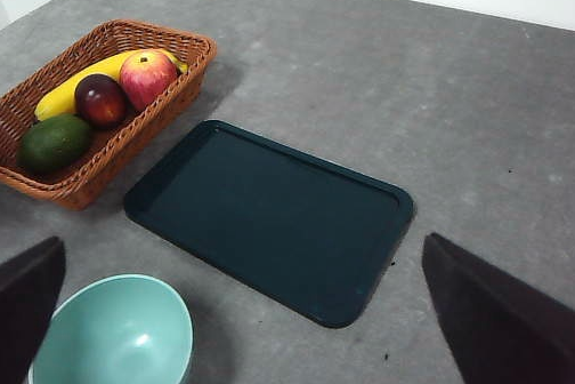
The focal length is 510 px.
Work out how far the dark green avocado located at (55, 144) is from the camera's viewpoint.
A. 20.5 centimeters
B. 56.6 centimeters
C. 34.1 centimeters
B.
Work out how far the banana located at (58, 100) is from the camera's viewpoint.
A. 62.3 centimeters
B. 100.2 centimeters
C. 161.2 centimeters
A.
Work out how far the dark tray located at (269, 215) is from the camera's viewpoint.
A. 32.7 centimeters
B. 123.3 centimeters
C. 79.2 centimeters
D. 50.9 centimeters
D.
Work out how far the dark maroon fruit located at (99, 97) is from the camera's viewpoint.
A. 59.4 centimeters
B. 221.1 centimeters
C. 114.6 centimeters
A.
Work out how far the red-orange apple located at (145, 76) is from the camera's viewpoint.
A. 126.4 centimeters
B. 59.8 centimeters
B.
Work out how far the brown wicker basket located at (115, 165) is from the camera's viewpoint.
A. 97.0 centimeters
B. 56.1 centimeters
B.
